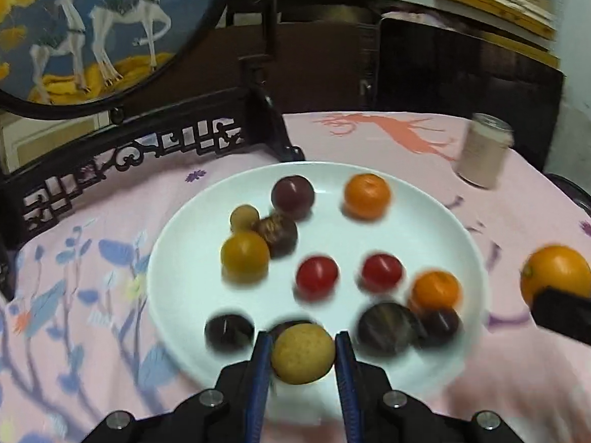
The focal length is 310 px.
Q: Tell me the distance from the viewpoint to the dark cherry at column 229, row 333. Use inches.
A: 6.9
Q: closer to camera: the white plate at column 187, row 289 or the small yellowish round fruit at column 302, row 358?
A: small yellowish round fruit
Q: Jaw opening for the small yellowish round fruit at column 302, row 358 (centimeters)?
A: 2.4
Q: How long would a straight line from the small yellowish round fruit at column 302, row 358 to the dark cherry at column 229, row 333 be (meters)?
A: 0.079
